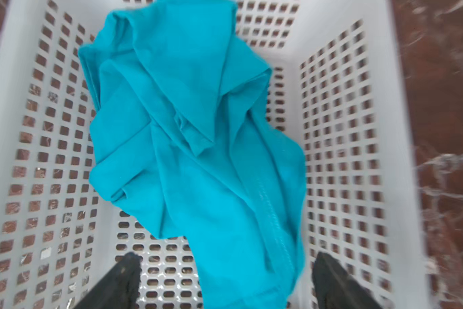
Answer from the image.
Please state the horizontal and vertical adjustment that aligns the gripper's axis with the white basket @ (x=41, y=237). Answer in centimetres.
left 13.3 and down 5.2

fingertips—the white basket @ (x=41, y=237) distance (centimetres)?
15.3

